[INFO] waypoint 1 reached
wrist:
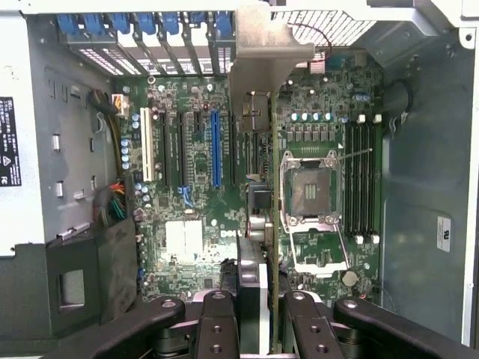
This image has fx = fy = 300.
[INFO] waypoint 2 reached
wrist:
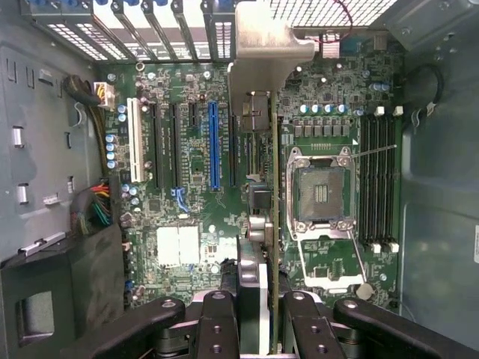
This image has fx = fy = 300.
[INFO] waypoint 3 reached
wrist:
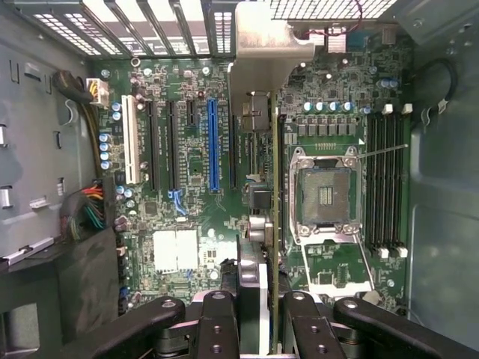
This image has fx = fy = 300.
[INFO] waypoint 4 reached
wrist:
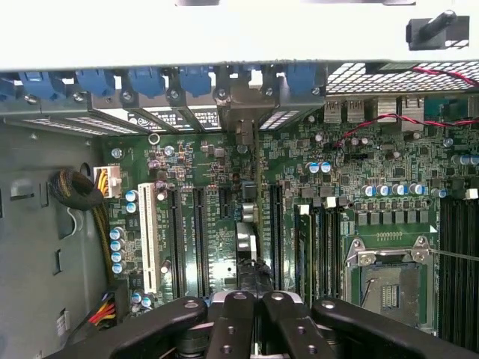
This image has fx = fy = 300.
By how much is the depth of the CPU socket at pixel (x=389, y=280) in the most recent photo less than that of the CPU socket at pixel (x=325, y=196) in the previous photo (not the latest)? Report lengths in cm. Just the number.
6
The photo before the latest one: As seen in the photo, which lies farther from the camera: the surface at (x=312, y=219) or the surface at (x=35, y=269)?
surface at (x=312, y=219)
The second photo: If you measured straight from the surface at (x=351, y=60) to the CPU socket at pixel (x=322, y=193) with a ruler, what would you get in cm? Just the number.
15
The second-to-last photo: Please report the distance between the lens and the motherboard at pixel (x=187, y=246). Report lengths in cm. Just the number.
31
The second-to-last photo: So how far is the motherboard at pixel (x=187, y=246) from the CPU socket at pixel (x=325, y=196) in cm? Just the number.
15
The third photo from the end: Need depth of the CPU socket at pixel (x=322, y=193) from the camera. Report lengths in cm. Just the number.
32
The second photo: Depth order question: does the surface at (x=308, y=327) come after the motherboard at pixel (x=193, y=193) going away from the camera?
No.
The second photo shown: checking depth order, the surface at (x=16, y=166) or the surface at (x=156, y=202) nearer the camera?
surface at (x=16, y=166)
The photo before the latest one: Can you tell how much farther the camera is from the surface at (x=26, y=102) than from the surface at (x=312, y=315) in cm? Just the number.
11
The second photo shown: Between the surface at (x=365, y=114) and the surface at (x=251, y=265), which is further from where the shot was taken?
surface at (x=365, y=114)
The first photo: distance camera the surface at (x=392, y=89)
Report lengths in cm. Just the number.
34
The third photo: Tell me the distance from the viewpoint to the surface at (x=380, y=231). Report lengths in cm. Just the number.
31
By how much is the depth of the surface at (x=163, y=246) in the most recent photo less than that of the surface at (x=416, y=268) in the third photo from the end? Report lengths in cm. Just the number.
6
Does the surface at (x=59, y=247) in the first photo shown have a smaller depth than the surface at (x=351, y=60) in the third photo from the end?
Yes.
